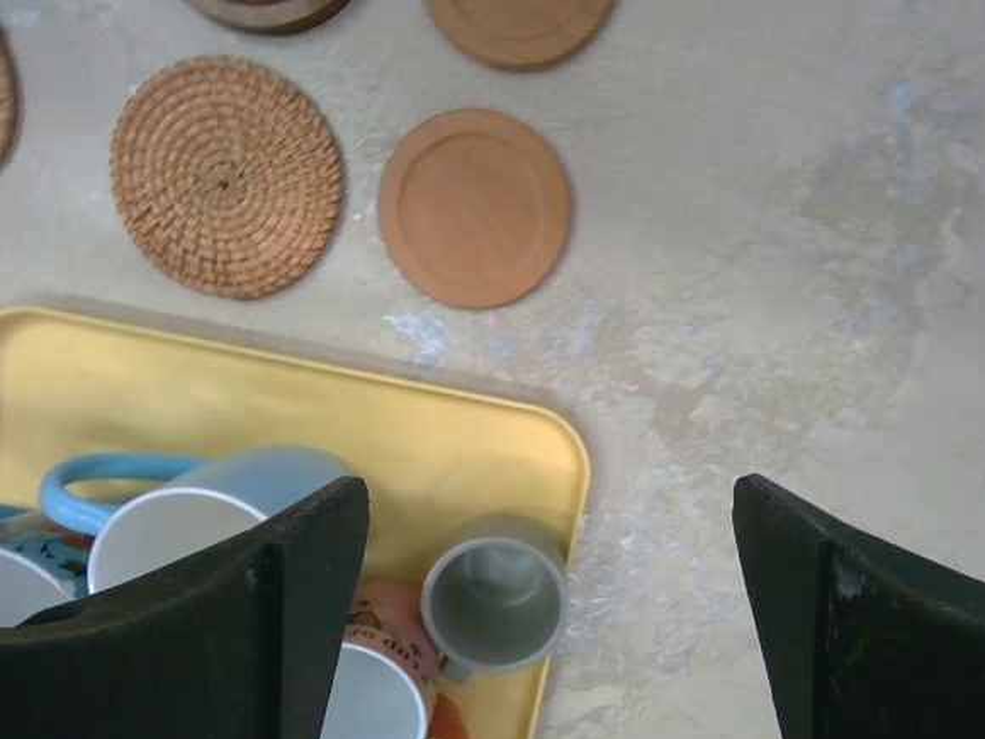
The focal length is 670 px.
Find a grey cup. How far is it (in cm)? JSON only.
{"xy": [496, 595], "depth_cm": 34.6}
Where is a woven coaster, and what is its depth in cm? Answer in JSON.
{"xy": [225, 157], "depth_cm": 30.7}
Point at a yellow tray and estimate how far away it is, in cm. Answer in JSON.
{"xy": [444, 457], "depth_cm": 33.9}
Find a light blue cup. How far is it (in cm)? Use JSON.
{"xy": [216, 500], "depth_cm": 24.6}
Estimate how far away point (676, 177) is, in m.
0.315
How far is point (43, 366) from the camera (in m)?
0.329
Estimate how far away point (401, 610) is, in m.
0.306
